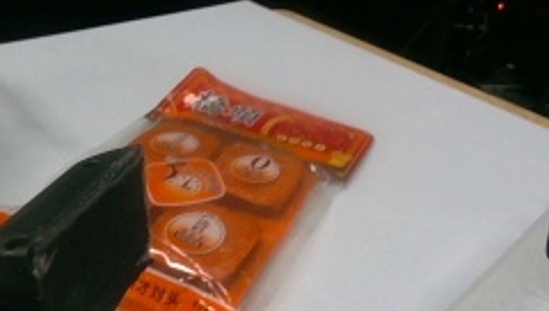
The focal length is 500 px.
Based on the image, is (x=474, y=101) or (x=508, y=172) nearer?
(x=508, y=172)

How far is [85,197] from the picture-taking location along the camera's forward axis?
2.87 inches

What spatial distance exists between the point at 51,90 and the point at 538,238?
440 mm

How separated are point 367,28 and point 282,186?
5.179 feet

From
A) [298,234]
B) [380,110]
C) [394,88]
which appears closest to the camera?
[298,234]

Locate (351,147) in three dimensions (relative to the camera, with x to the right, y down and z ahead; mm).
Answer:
(66, -7, 420)

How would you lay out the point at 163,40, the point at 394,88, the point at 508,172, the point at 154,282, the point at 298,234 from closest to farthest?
the point at 154,282 → the point at 298,234 → the point at 508,172 → the point at 394,88 → the point at 163,40

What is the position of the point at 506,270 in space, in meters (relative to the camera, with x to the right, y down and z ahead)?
(0.122, 0.061, 0.256)

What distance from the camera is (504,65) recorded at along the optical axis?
2158 millimetres

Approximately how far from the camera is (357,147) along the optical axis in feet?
1.38

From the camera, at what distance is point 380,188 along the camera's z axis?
1.284 ft

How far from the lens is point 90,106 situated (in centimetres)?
47.2

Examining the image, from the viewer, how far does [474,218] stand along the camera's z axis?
1.198 feet

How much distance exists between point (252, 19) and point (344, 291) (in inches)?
19.69

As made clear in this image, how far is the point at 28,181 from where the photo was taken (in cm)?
37.3

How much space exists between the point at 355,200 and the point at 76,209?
1.050 feet

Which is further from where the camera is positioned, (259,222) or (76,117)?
(76,117)

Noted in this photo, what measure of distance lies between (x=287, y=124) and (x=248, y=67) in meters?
0.15

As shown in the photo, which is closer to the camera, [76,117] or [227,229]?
[227,229]

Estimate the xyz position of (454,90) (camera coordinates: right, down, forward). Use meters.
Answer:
(0.204, -0.074, 0.553)

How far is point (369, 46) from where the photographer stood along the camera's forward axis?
66.9 cm

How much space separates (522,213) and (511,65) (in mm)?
2009

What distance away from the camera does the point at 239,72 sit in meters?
0.56
